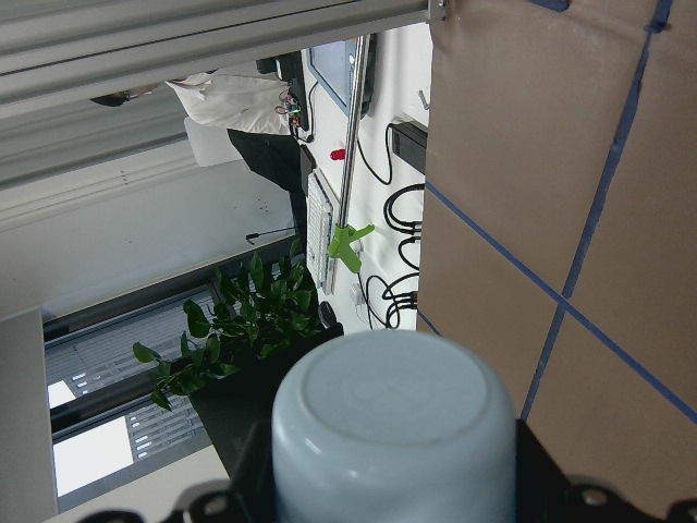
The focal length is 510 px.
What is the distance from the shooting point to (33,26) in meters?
0.341

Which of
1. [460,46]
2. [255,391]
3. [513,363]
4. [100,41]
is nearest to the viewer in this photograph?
[100,41]

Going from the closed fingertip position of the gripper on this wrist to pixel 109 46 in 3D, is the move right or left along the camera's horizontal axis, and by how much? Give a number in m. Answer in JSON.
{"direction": "left", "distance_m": 0.186}

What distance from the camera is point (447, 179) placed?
23.41 inches

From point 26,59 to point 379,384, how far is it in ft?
1.194

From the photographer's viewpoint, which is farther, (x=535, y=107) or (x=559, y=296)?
(x=559, y=296)

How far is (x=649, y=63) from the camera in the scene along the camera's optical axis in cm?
32.9

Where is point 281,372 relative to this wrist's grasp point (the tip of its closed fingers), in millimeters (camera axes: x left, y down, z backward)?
(146, 157, -823)

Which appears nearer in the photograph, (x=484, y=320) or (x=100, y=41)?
(x=100, y=41)

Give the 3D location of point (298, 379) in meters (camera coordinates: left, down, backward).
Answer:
(0.012, 0.028, -0.121)

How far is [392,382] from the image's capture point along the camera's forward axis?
0.118 meters

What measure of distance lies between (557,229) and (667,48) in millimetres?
179

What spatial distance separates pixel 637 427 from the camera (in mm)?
453

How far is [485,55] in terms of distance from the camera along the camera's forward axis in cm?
46.3

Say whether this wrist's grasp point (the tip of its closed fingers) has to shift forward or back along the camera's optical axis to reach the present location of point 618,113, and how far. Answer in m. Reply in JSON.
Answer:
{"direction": "forward", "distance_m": 0.202}

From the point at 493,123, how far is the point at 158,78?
30.2cm

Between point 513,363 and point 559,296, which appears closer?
point 559,296

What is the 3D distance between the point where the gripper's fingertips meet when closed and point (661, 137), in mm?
300

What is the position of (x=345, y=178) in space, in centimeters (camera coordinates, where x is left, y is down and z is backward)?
(0.9, -14.6, -88.6)

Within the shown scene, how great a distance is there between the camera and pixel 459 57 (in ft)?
1.623

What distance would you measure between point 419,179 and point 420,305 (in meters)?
0.199

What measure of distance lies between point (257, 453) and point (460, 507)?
5.6 cm

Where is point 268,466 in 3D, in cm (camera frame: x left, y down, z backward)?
(2.1, 5.3, -13.1)

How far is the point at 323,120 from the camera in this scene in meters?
1.077

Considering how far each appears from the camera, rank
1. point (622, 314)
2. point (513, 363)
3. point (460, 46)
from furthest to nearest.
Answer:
point (513, 363)
point (460, 46)
point (622, 314)

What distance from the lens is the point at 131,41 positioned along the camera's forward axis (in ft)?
1.209

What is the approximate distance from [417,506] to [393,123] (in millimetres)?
767
